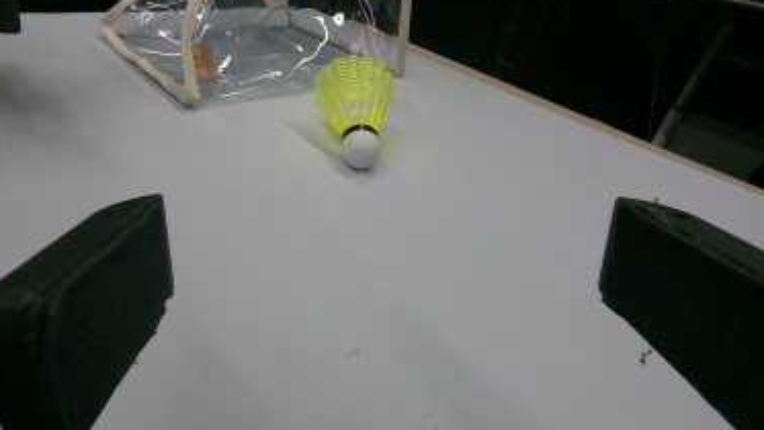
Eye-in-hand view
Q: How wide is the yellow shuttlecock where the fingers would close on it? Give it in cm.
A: Around 4.7 centimeters across.
